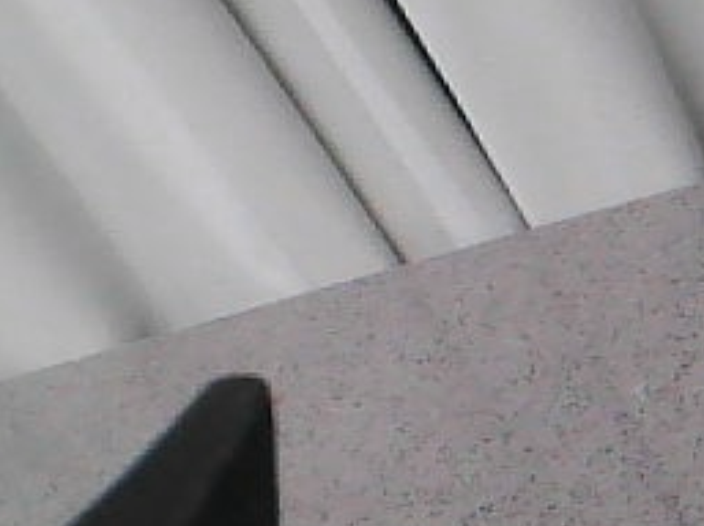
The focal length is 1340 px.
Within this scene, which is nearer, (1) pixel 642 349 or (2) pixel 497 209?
(1) pixel 642 349

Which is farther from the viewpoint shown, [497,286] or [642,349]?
[497,286]

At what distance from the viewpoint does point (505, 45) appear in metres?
0.59

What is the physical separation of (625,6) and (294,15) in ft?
0.51

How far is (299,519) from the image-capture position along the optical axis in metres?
0.56

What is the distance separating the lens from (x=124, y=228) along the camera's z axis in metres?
0.77

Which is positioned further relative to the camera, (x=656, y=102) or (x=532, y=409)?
(x=656, y=102)

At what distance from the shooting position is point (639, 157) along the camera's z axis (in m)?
0.60

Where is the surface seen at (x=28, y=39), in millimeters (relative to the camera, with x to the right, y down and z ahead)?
(-165, -116, 712)

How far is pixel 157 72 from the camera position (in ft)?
2.18

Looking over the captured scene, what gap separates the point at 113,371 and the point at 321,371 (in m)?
0.17

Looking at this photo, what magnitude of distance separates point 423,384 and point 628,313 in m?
0.10

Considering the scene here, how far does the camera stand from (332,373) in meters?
0.64

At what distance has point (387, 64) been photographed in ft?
2.02

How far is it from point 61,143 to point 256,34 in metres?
0.15

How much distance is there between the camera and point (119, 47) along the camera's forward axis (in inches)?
26.19

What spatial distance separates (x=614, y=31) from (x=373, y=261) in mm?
189

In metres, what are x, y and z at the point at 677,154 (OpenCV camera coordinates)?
(0.148, -0.048, 0.599)

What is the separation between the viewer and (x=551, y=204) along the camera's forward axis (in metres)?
0.63

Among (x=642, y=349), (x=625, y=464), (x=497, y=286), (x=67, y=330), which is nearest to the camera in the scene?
(x=625, y=464)

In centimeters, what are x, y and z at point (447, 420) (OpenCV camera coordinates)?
(3.9, 6.4, 55.7)

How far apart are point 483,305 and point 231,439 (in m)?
0.51

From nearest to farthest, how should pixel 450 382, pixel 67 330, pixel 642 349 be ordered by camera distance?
pixel 642 349 → pixel 450 382 → pixel 67 330
